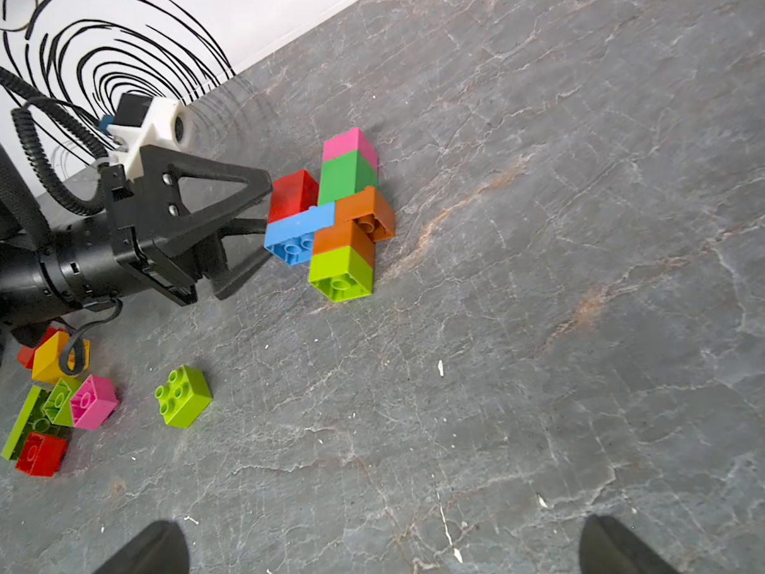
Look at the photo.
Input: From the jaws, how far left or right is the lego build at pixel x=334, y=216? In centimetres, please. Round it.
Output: For the lego build at pixel x=334, y=216: 4 centimetres to the left.
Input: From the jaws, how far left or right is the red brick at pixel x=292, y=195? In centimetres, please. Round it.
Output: For the red brick at pixel x=292, y=195: 7 centimetres to the left.
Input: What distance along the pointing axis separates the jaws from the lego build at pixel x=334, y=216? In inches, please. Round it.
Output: Around 9 inches forward.
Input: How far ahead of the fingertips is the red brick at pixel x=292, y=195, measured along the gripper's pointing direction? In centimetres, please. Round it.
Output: Approximately 26 centimetres.
